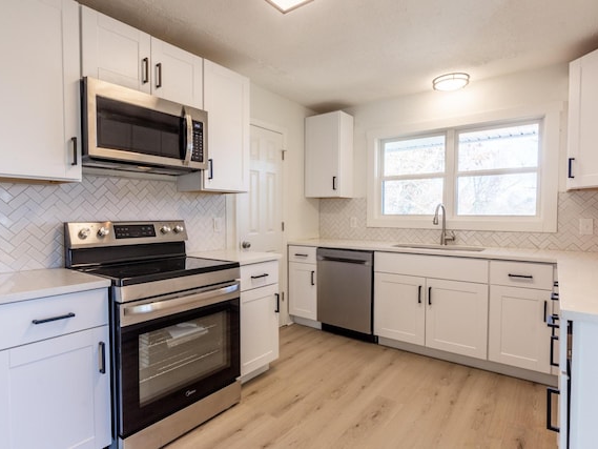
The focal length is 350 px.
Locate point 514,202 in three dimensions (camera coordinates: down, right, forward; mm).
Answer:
(-194, 1897, 3067)

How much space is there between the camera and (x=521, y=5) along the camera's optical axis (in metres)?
1.97

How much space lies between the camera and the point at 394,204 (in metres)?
3.75

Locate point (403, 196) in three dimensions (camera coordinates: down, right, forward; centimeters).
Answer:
(-30, 110, 369)

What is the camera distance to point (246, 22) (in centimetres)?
217

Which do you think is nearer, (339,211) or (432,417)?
(432,417)

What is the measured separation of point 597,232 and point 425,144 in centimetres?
161

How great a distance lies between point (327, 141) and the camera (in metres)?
3.76

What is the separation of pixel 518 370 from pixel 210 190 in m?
2.58

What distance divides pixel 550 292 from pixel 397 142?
6.64 feet

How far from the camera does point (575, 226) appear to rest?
2726 mm

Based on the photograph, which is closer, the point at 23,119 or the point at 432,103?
the point at 23,119

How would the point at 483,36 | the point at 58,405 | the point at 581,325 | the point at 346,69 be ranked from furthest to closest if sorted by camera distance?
the point at 346,69, the point at 483,36, the point at 58,405, the point at 581,325

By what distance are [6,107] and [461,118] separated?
3276 millimetres

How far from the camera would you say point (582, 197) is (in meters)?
2.69

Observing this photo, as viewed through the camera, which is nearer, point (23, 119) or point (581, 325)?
point (581, 325)

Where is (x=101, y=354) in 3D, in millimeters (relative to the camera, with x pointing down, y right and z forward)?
(596, -904, 1585)

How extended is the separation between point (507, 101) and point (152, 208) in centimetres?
301

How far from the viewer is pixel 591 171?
2.28 m

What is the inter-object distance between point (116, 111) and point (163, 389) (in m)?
1.45

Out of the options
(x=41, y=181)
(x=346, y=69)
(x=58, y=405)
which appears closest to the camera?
(x=58, y=405)

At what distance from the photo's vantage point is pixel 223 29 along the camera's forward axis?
226 centimetres

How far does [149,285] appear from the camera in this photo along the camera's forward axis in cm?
166
